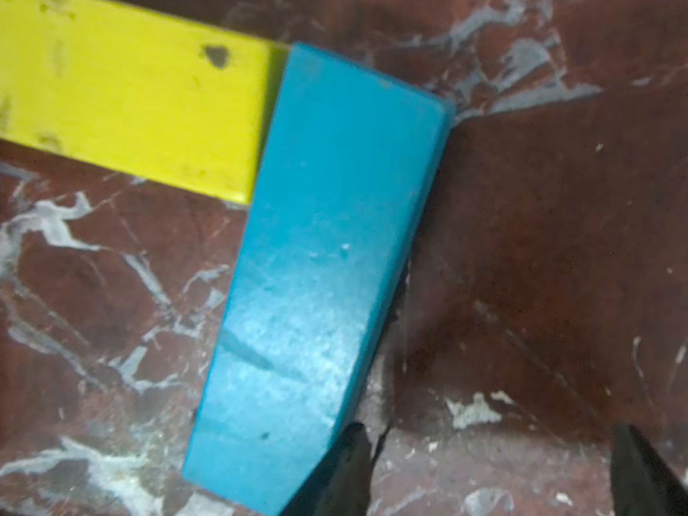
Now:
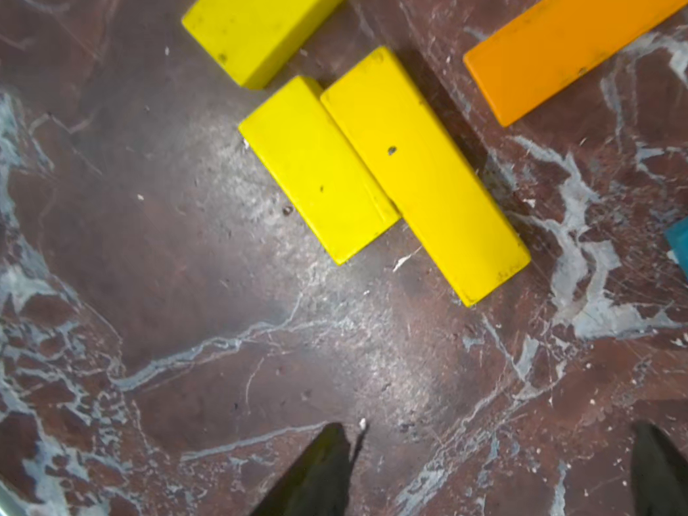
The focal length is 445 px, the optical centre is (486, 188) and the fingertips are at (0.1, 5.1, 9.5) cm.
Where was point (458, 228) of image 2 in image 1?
out of view
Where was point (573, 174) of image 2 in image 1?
[89, 456]
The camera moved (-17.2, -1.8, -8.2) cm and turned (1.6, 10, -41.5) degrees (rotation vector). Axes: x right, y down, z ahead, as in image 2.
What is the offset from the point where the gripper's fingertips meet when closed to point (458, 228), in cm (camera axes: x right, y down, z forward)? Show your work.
Match in image 1: out of view, so can't triangulate
Depth: about 16.2 cm
Right of the camera = (x - centre x) * depth / focal length = (458 - 486) * 16.2 / 445 = -1.0 cm
Down from the camera = (y - centre y) * depth / focal length = (228 - 188) * 16.2 / 445 = 1.5 cm
Offset = (right, down, depth) - fingertips = (-1.0, 1.5, 16.2) - (0.1, 5.1, 9.5) = (-1.1, -3.6, 6.7) cm
Between the fingers? no
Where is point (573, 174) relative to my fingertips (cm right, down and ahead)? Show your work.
Match in image 1: (89, 456)
Lens distortion: small
With the camera's turn undone = (89, 456) rotated by (-1.6, -10, 41.5) degrees = (-192, 91)
Disparity in x = -192 - 573 = -765 px
Pixels from centre = -192 - 486 = -678 px
Depth = (focal length * move right - pixels from centre * move ahead) / disparity = (445 * (-17.2) - (-678) * (-8.2)) / (-765) = (-7654 - 5559.6) / (-765) = -13213.6 / (-765) = 17.3 cm
Right of the camera = (x - centre x) * depth / focal length = (573 - 486) * 17.3 / 445 = 3.4 cm
Down from the camera = (y - centre y) * depth / focal length = (174 - 188) * 17.3 / 445 = -0.5 cm
Offset = (right, down, depth) - fingertips = (3.4, -0.5, 17.3) - (0.1, 5.1, 9.5) = (3.3, -5.6, 7.8) cm
Between the fingers? no
